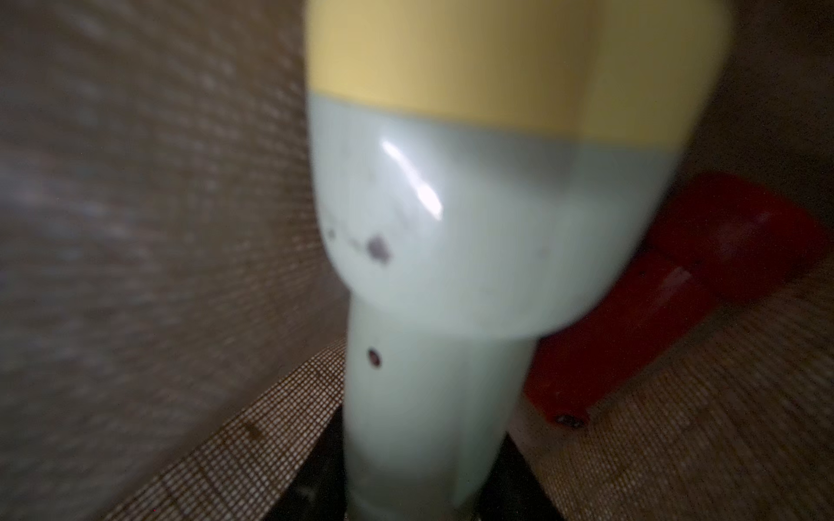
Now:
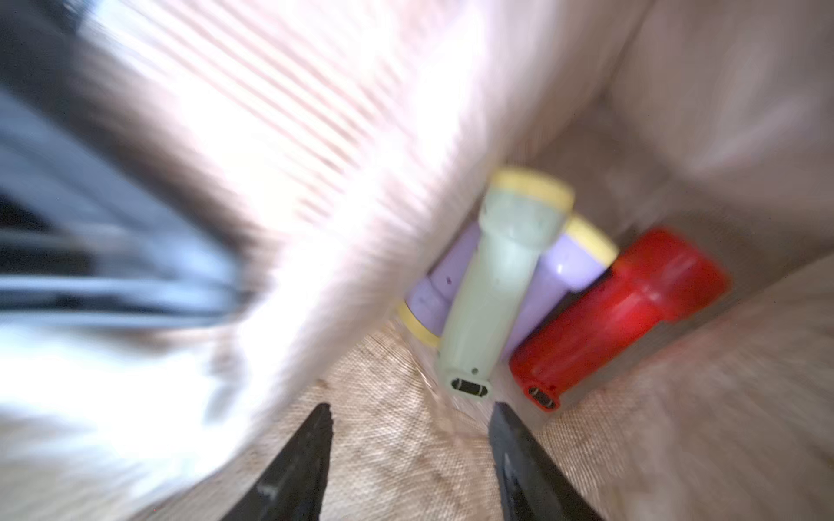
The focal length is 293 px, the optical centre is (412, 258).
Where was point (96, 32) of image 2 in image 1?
out of view
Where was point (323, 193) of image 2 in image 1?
moved
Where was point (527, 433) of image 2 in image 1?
on the gripper
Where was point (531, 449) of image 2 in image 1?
on the gripper
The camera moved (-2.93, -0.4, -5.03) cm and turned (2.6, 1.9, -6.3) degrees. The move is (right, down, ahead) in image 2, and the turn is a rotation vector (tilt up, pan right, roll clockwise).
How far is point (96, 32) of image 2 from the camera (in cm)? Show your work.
Match in image 1: out of view, so can't triangulate
Estimated depth ≈ 4.4 cm
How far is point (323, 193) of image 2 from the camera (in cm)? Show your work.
Match in image 1: it moved, so can't triangulate
Estimated depth ≈ 6.0 cm
